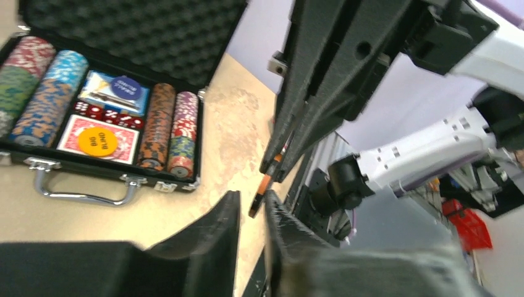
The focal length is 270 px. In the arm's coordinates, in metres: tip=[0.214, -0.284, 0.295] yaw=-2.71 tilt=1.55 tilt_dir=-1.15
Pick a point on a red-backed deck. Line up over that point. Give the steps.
Red-backed deck: at (74, 139)
Where the gripper would land: below the image
Gap right in the image ≈ -0.151 m
Gap up in the image ≈ 0.172 m
Image right, in the arm's axes = (cos(yaw), sin(yaw)) = (cos(-2.71), sin(-2.71)) = (-0.908, -0.418)
Image up, in the arm's axes = (-sin(yaw), cos(yaw)) = (0.418, -0.908)
Move = gap right × image right + gap up × image up = -0.151 × (-0.908, -0.418) + 0.172 × (0.418, -0.908) = (0.209, -0.093) m
Goal = tip + move = (0.214, -0.284) + (0.209, -0.093) = (0.423, -0.377) m
Length of the move = √(0.209² + (-0.093)²) = 0.229 m
Lined up before moving (within 0.02 m)? 0.229 ≥ 0.02, so no
